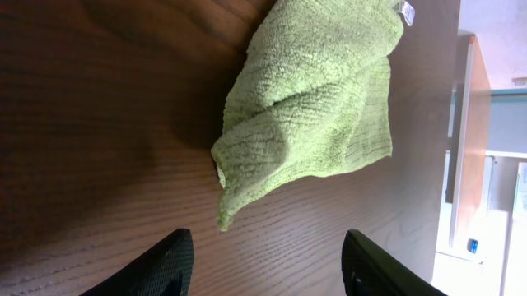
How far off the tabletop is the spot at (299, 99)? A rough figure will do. 38 mm.
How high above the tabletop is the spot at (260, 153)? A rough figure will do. 44 mm.
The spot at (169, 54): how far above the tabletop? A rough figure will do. 0 mm.
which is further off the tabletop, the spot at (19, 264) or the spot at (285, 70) The spot at (285, 70).
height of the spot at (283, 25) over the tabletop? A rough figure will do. 24 mm.
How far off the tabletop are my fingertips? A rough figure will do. 59 mm.
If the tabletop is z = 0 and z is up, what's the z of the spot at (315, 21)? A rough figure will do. 29 mm.
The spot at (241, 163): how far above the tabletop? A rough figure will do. 40 mm.
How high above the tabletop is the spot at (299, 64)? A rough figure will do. 38 mm.
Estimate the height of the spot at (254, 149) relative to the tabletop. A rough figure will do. 42 mm.
